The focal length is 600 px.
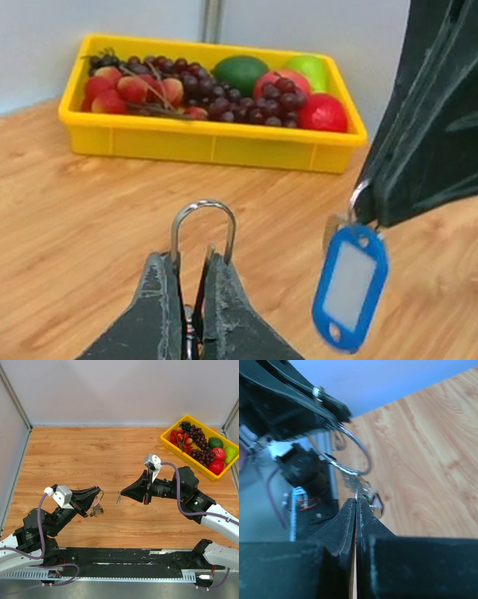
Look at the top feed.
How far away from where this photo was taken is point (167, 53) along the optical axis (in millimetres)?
897

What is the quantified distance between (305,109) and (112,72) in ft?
0.82

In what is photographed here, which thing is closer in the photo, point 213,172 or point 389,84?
point 213,172

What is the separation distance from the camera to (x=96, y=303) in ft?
1.78

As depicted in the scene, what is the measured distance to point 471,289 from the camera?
0.63m

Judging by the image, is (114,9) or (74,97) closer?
(74,97)

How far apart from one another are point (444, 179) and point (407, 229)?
51.4cm

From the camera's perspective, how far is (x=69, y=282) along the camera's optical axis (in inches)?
21.90

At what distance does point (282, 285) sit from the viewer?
0.60m

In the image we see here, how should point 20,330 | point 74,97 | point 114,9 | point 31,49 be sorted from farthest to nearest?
point 114,9 → point 31,49 → point 74,97 → point 20,330

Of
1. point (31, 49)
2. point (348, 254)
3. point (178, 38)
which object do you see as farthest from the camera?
point (178, 38)

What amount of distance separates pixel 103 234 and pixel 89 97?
21.2 centimetres

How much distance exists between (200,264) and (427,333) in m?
0.23

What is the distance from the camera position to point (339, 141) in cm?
72.9

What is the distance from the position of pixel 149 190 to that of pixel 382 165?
52.0 cm

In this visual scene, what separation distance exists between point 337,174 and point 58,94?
41.8 centimetres

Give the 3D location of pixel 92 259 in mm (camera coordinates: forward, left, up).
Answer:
(587, 146, -79)

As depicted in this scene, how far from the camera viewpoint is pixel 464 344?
0.57 m

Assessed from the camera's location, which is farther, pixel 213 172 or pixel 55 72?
pixel 55 72

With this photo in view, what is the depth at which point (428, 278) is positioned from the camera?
636mm

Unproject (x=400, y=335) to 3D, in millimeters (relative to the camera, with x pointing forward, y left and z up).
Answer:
(565, -150, -145)

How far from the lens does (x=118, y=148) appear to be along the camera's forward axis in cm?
72.5

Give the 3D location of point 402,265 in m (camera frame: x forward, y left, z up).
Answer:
(0.648, -0.172, -0.091)
